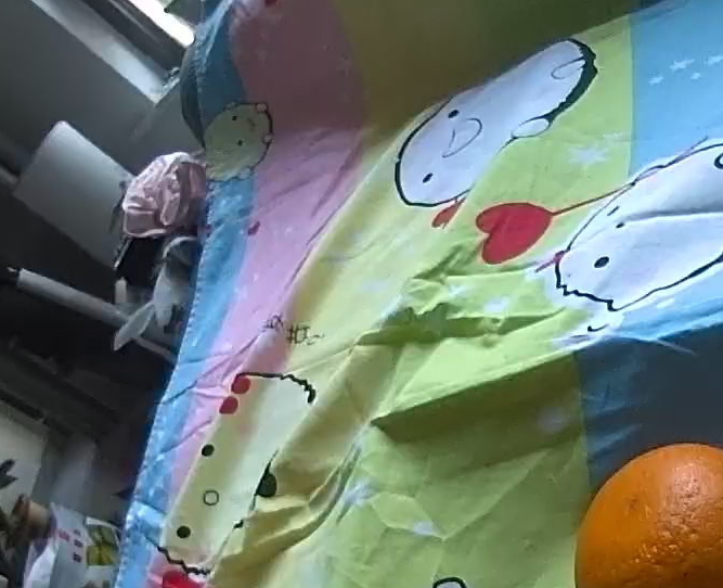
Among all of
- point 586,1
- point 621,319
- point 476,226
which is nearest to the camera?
point 621,319

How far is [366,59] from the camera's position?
57.0 centimetres

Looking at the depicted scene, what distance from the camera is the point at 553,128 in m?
0.372

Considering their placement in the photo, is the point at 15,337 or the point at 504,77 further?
the point at 15,337

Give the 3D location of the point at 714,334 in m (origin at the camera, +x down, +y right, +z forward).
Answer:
(0.010, 0.111, 0.191)

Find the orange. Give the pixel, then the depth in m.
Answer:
(681, 557), 0.135 m

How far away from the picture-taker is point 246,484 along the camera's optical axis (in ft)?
1.293

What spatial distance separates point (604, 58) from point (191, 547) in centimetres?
40.3

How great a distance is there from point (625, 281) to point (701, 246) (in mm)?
33

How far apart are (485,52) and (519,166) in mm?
192

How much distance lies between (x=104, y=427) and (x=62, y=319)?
2.233 feet

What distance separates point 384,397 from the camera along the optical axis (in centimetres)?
32.9

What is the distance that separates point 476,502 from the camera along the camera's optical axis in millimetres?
244

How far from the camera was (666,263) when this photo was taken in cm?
24.1

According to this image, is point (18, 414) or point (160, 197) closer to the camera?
point (160, 197)

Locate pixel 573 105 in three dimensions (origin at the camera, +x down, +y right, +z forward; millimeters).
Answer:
(-117, 119, 377)

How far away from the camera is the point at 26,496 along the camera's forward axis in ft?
6.883

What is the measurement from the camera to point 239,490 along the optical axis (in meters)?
0.398
